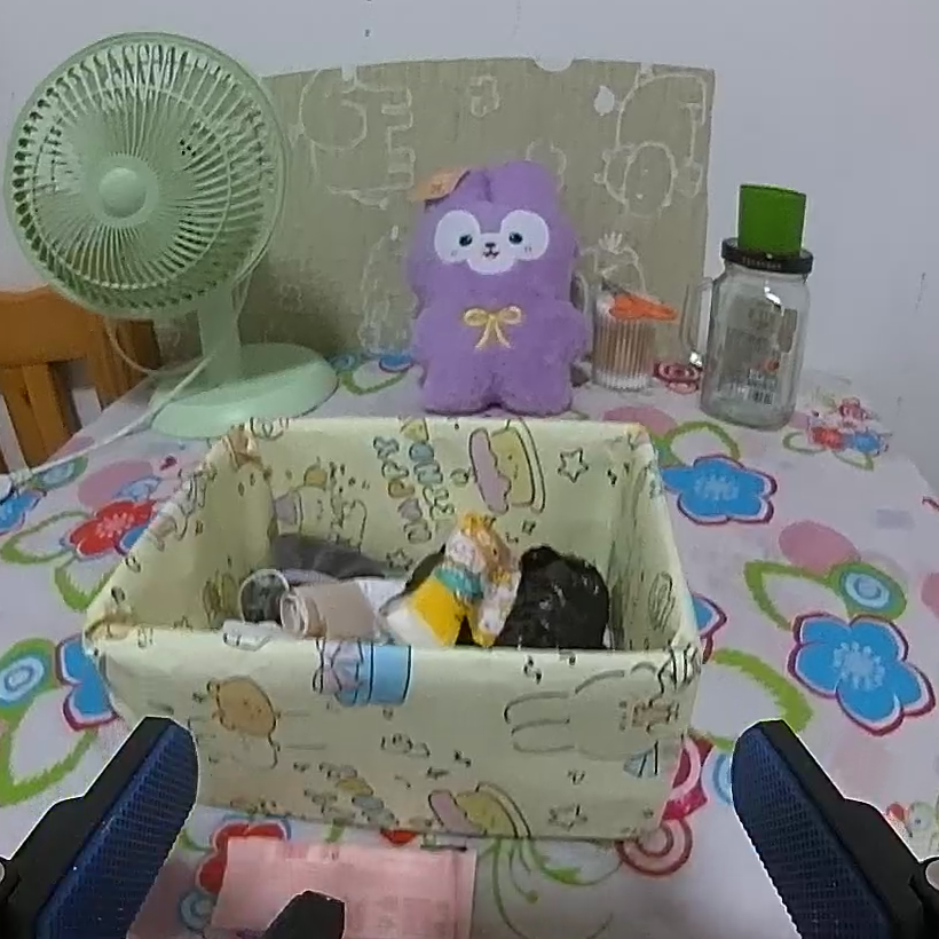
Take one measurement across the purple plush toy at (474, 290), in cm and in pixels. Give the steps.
Actual size ≈ 12.2 cm
Edge pixels: (415, 294), (569, 285)
Apparent size = sqrt((569 - 415)^2 + (294 - 285)^2) = 154 px
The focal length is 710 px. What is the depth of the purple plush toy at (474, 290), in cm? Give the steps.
Distance from the camera = focal length * actual size / apparent size = 710 * 12.2 / 154 = 56.2 cm
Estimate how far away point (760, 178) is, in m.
0.527
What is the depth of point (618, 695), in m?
0.190
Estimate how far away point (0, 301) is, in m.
0.647
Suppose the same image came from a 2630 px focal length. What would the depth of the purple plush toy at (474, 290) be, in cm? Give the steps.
Distance from the camera = focal length * actual size / apparent size = 2630 * 12.2 / 154 = 208.4 cm
